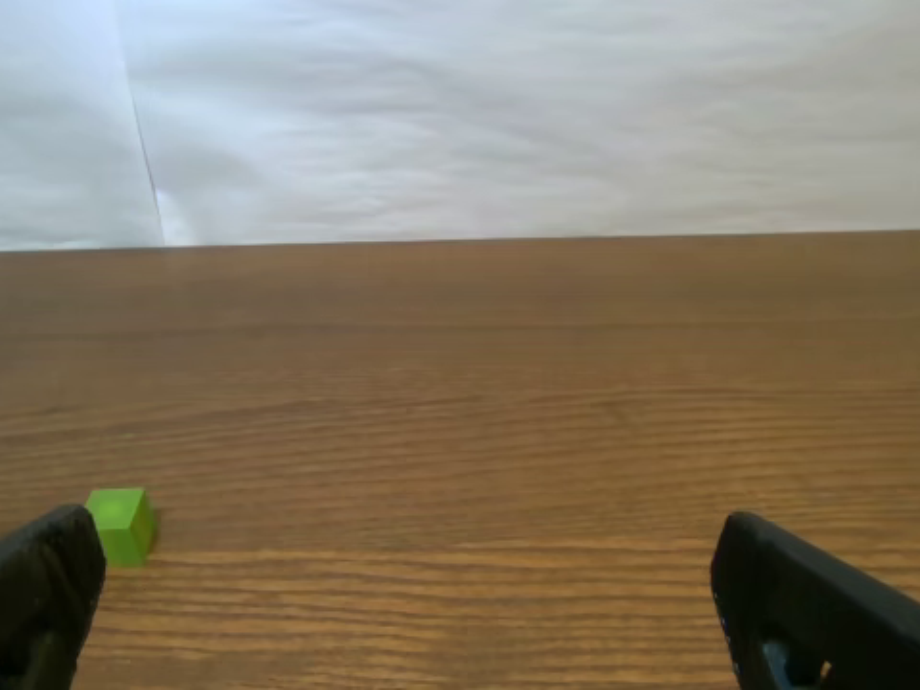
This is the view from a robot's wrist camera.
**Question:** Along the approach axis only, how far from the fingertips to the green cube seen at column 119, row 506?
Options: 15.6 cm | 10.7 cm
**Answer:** 15.6 cm

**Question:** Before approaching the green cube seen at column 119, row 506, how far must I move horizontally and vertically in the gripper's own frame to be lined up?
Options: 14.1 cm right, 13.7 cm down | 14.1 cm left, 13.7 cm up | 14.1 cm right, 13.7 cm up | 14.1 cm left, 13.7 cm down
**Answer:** 14.1 cm left, 13.7 cm down

